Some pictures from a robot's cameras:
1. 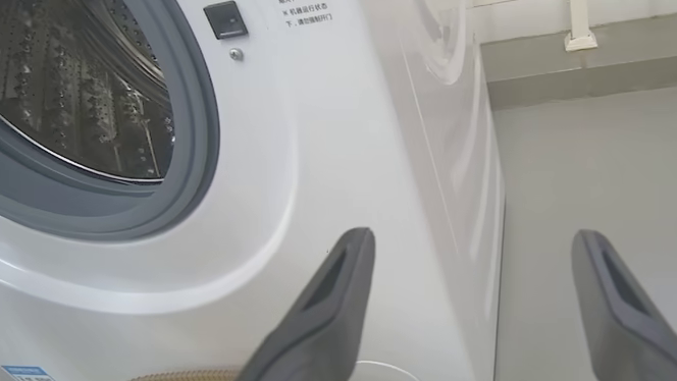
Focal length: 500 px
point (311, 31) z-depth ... 323 millimetres
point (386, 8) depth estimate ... 346 millimetres
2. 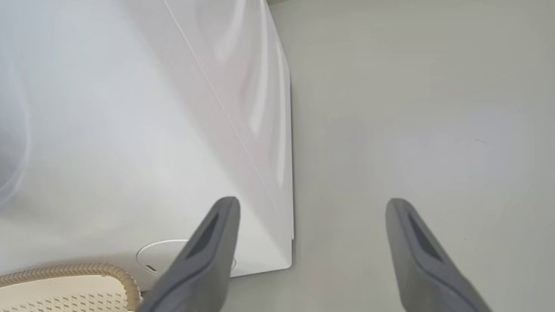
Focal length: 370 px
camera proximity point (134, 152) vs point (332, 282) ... Point (134, 152)
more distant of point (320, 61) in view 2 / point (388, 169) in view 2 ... Point (320, 61) in view 2
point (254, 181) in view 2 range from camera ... 382 millimetres
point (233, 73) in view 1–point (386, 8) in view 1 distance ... 118 millimetres
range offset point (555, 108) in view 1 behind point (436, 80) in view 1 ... 629 millimetres
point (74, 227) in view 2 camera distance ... 387 millimetres
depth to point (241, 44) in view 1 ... 366 millimetres
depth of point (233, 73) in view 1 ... 382 millimetres
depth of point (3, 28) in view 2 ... 235 millimetres
